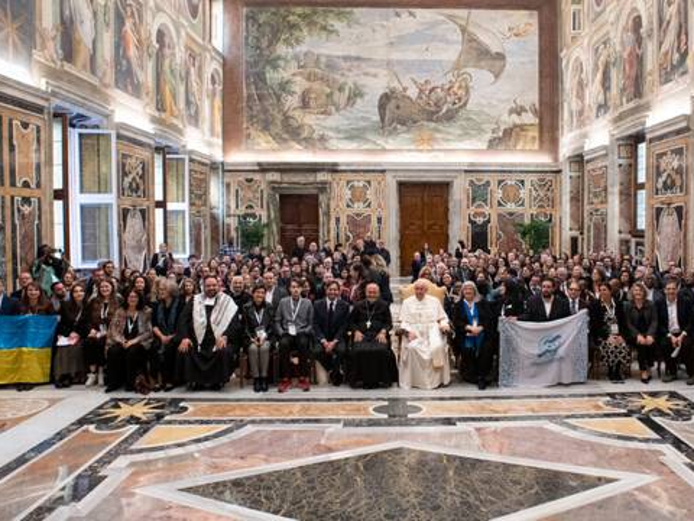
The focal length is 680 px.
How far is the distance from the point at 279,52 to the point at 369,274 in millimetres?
14059

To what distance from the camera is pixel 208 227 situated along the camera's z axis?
863 inches

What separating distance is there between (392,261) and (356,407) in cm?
1622

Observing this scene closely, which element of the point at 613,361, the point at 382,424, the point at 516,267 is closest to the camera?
the point at 382,424

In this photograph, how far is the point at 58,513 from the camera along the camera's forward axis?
4774 millimetres

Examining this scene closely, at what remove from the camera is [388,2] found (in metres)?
23.0

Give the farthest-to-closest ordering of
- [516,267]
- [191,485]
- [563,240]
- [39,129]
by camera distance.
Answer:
[563,240]
[516,267]
[39,129]
[191,485]

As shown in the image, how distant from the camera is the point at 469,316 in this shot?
8805 millimetres

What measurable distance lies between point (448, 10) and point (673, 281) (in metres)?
16.8

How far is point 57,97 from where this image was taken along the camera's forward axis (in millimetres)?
11689

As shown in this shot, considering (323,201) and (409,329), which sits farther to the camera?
(323,201)

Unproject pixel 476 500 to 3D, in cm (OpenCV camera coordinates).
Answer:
(93, 172, 483)

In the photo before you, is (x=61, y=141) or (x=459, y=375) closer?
(x=459, y=375)

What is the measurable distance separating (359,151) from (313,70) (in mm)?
3132

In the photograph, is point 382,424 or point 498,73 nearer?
point 382,424

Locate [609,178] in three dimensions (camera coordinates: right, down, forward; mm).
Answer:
(6787, -2114, 17246)

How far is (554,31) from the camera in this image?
897 inches

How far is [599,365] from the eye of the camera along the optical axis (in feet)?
29.2

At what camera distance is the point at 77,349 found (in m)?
8.75

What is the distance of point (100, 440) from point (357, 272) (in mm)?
6054

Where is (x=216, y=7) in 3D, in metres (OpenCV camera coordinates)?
(-4.31, -8.34, 22.77)

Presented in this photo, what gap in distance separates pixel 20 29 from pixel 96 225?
368 centimetres

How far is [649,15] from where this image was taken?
14891mm
